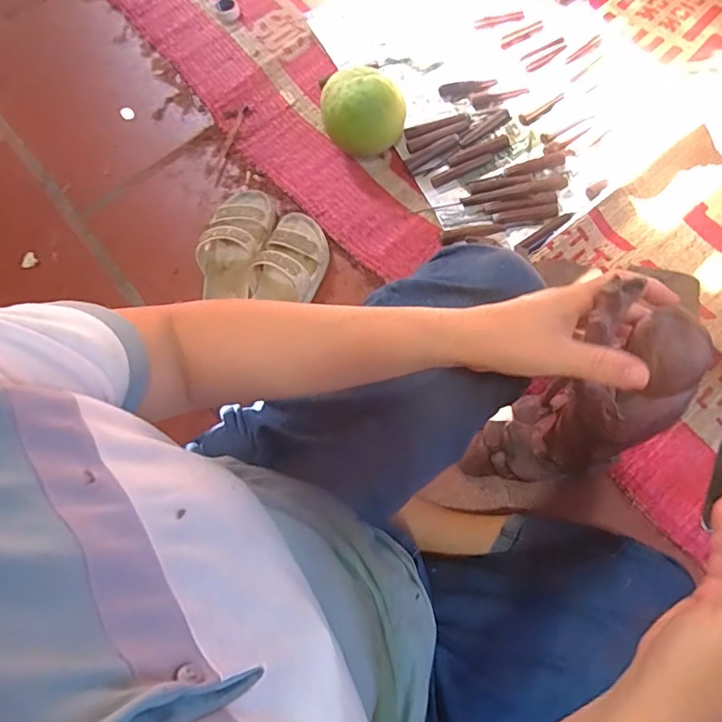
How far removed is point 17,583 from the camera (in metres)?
0.20

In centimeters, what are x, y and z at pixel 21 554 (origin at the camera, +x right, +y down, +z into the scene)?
(-11.8, 6.7, 20.2)

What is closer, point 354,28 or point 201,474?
point 201,474

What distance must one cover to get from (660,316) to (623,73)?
2.437ft

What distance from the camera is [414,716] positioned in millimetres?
414

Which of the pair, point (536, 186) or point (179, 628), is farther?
point (536, 186)

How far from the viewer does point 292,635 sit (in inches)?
10.35

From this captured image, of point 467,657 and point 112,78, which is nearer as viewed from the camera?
point 467,657

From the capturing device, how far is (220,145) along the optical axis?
0.90m

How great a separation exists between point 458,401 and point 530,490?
30.6 cm

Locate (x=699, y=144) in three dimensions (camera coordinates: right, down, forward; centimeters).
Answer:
(55.6, -35.5, 74.6)

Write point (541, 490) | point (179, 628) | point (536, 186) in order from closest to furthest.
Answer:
point (179, 628) < point (541, 490) < point (536, 186)

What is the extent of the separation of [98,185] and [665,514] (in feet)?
3.35

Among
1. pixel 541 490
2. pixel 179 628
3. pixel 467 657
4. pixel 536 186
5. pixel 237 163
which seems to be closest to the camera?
pixel 179 628

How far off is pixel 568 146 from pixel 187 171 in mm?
649

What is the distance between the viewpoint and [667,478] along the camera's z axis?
0.64 m

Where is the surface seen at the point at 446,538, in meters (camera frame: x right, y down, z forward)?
(0.105, 0.205, 0.609)

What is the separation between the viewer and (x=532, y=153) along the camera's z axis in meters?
0.80

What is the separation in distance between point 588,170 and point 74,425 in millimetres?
795

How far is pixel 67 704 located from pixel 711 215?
91.4cm

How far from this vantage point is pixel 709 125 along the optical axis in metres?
0.76

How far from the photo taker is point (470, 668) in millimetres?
479

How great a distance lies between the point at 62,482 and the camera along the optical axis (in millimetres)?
232
